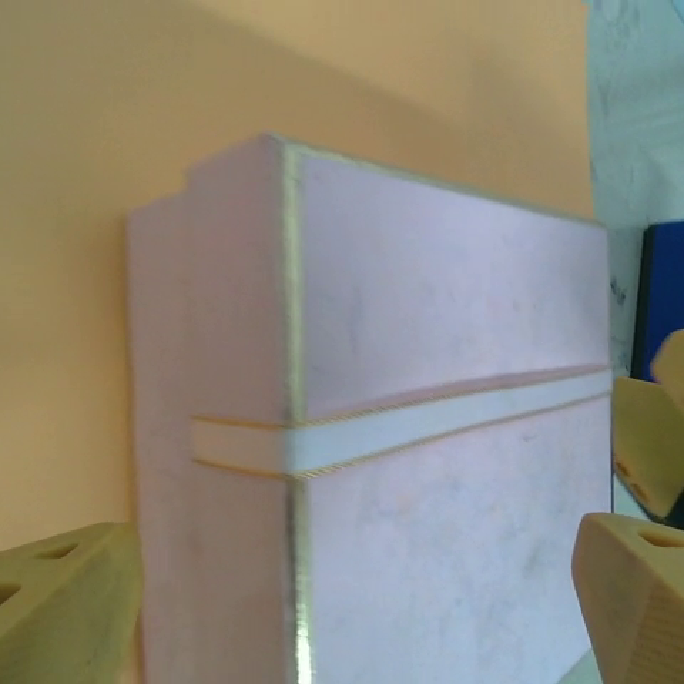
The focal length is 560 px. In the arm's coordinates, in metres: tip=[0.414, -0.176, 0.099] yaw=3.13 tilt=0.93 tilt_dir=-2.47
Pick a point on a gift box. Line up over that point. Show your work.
Gift box: at (371, 345)
Going straight down, the gripper lands at: (305, 527)
Gap right in the image ≈ 0.015 m
Gap up in the image ≈ 0.034 m
Image right, in the arm's axes = (cos(yaw), sin(yaw)) = (cos(3.13), sin(3.13)) = (-1.000, 0.012)
Image up, in the arm's axes = (-sin(yaw), cos(yaw)) = (-0.012, -1.000)
Move = gap right · image right + gap up · image up = 0.015 · (-1.000, 0.012) + 0.034 · (-0.012, -1.000) = (-0.015, -0.034) m
New position = tip + move = (0.414, -0.176) + (-0.015, -0.034) = (0.399, -0.210) m
Length of the move = √((-0.015)² + (-0.034)²) = 0.037 m
Lined up before the move (within 0.02 m)? 0.037 ≥ 0.02, so no
